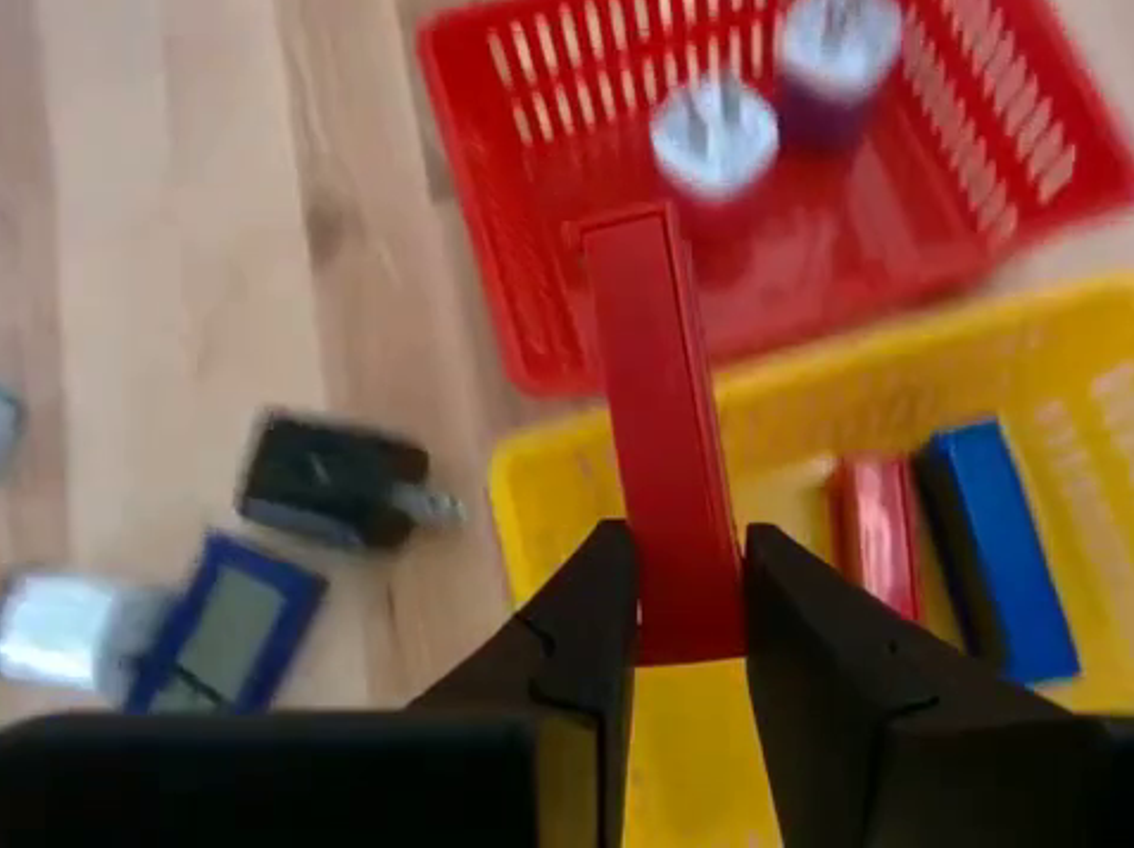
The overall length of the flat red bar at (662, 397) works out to six centimetres.
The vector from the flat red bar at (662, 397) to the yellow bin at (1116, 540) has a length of fifteen centimetres.
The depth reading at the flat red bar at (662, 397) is ten centimetres.
